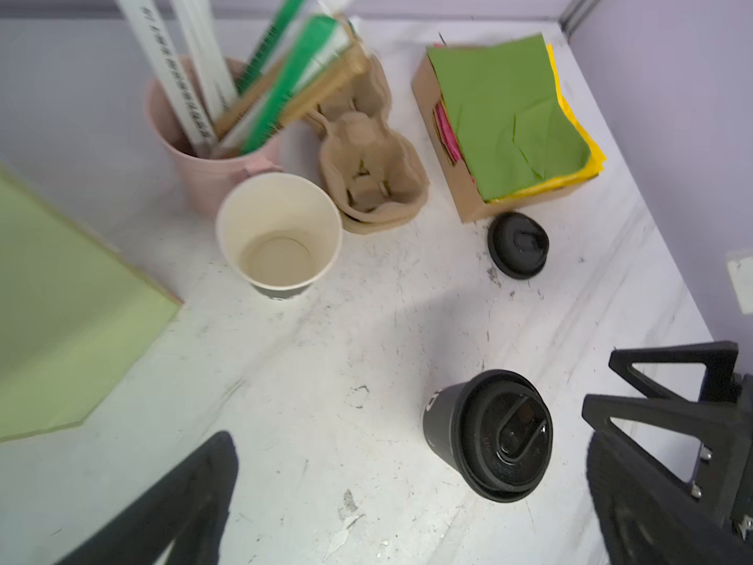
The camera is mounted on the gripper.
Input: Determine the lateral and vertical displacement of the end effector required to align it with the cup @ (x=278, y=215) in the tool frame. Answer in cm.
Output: 12.5cm to the left, 3.0cm down
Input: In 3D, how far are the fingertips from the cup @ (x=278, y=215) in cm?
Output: 27.8cm
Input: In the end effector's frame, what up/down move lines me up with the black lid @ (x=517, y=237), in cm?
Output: 10.2cm down
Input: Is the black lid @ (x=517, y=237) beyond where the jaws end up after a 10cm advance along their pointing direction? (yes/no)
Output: yes
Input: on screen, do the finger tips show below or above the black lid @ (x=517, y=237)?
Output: below
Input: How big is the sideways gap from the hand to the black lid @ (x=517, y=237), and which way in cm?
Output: 13.8cm to the right
